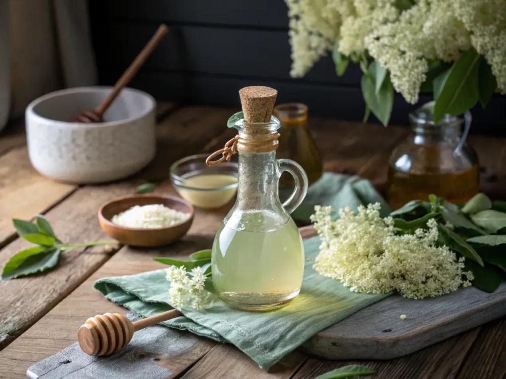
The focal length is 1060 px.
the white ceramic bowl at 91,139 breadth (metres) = 0.148
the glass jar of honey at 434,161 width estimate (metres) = 0.095
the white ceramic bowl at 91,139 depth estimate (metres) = 1.213
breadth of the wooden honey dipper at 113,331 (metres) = 0.030
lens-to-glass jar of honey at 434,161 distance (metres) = 1.124
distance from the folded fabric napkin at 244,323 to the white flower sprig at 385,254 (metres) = 0.144
